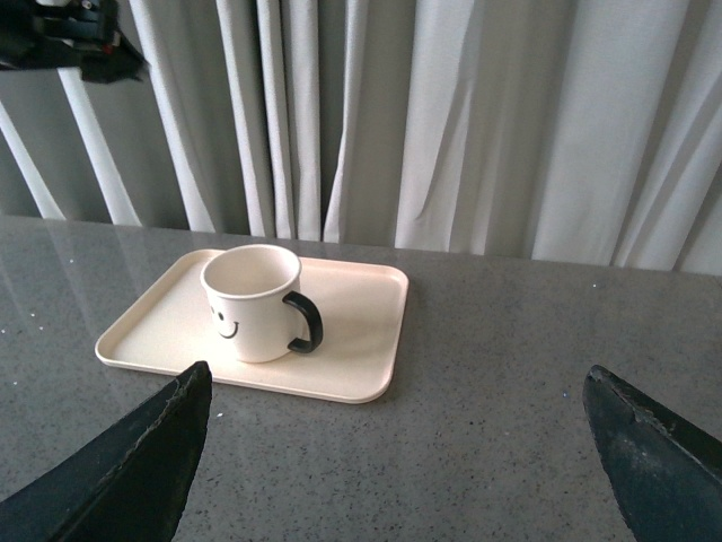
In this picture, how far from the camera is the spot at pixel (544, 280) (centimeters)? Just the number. 56.8
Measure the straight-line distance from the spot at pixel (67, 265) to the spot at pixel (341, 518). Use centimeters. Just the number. 51.2
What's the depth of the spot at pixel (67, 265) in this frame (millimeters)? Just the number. 600
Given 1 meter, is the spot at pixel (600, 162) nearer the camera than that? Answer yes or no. Yes.
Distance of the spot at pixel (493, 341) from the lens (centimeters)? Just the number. 47.0
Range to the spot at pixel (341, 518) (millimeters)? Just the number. 314
